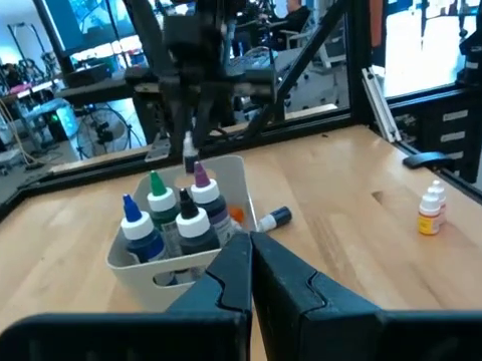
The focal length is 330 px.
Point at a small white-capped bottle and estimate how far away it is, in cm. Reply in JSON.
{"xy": [429, 206], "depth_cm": 32.0}
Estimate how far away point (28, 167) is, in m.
3.769
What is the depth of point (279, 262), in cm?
8.1
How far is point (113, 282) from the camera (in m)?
0.383
